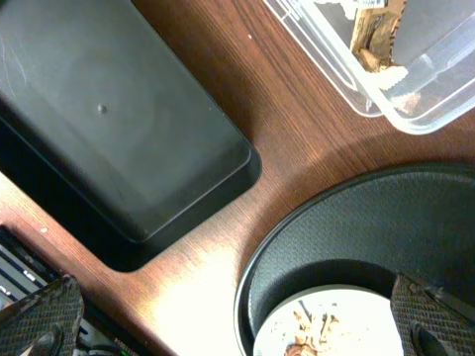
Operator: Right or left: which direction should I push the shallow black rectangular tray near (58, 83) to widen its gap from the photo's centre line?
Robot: left
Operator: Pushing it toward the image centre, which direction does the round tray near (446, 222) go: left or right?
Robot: left
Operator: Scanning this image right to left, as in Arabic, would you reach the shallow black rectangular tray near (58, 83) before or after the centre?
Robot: after
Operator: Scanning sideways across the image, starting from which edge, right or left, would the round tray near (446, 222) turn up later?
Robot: left
